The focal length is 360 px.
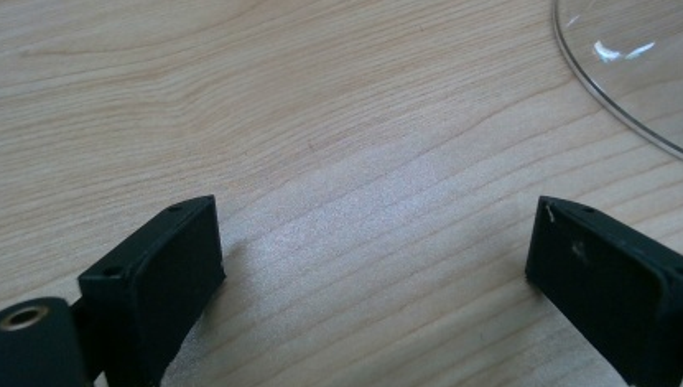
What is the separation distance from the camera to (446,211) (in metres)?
0.110

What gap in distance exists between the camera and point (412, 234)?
106mm

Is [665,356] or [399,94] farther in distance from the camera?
[399,94]

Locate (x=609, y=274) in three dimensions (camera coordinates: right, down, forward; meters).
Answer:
(0.049, 0.015, 0.064)

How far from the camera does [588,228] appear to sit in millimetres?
69

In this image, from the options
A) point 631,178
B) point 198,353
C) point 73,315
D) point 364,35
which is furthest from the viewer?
point 364,35

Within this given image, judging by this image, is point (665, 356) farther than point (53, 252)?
No

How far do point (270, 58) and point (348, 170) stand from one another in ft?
0.191

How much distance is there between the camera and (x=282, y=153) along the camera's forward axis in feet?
0.389

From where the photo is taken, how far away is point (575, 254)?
0.073 meters

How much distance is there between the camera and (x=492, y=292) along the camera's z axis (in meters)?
0.099

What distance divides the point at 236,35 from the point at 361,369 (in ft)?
0.427

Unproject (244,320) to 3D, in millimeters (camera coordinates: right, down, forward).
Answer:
(-26, 34, 95)

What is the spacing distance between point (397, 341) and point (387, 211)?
37 mm

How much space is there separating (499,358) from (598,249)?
4.1 centimetres

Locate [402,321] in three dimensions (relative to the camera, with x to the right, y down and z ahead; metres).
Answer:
(0.016, 0.034, 0.095)

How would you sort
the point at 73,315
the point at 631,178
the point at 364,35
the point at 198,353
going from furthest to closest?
the point at 364,35
the point at 631,178
the point at 198,353
the point at 73,315

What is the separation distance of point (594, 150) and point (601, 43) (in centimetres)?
5.3

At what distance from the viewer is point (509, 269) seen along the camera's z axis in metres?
0.102

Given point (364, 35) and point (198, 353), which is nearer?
point (198, 353)

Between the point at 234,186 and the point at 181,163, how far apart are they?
20mm

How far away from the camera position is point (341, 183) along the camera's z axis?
11.4 cm

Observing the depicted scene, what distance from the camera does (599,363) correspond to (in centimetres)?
9.1
